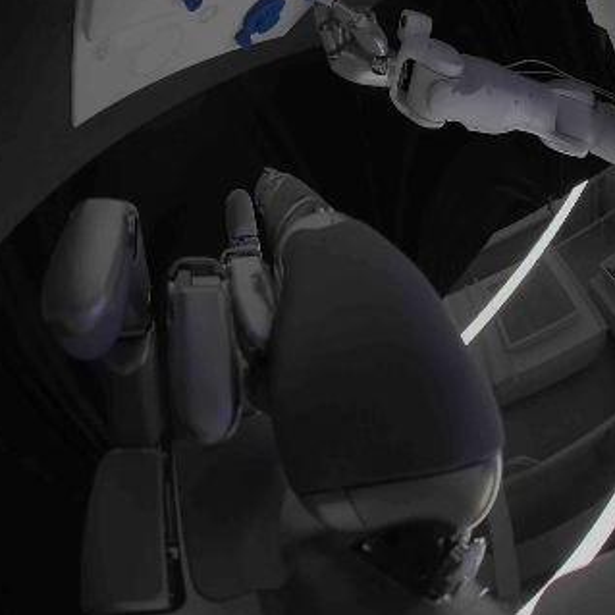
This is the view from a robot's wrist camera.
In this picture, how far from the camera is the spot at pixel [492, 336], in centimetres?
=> 218.5 cm
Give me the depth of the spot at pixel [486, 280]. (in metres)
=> 2.577 m
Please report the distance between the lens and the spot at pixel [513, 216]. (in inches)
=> 44.2 in
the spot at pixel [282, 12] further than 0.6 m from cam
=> no
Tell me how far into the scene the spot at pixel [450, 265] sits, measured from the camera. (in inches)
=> 43.3 in
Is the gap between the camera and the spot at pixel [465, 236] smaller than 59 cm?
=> no
